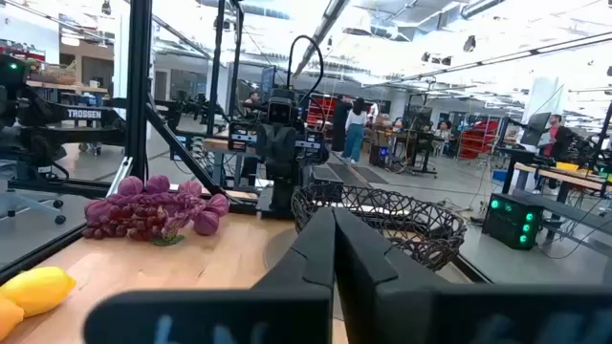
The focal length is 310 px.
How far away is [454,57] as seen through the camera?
4821 millimetres

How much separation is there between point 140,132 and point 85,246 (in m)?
0.295

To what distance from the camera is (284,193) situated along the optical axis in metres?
0.768

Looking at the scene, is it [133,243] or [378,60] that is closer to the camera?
[133,243]

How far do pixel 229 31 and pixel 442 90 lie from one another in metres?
3.418

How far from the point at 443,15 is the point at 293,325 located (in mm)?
5197

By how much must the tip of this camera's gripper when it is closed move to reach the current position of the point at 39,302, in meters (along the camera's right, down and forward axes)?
(-0.308, 0.125, 0.231)

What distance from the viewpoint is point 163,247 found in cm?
53.5

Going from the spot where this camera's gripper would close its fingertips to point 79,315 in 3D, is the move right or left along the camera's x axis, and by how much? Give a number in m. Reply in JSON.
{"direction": "left", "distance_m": 0.272}

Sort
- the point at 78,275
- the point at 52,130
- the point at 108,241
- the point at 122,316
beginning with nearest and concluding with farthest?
the point at 122,316 → the point at 78,275 → the point at 108,241 → the point at 52,130

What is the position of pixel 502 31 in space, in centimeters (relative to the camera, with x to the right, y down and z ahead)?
(282.4, -205.7, 444.0)

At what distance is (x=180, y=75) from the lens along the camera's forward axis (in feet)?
14.259

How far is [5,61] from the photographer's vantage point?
0.767 meters

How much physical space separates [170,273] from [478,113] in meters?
5.668

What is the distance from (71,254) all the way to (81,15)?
4.930m

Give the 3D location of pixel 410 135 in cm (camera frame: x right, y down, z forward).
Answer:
(164.0, -60.0, 492.1)

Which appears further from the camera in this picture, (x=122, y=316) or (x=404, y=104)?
(x=404, y=104)

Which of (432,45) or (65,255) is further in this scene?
(432,45)

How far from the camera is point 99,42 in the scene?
13.822 feet

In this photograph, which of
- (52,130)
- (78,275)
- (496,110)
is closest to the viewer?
(78,275)

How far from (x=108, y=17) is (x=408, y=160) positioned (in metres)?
4.763

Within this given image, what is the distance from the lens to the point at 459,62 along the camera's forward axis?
4834 millimetres

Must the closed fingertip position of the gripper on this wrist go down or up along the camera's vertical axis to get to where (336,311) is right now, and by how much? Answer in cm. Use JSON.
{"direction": "down", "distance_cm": 16.6}

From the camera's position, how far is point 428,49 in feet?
15.775

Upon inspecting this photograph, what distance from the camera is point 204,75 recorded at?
4.427 m

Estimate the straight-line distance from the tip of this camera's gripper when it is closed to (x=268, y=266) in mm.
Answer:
443

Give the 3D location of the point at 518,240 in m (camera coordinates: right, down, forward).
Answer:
(1.975, 0.631, 2.870)
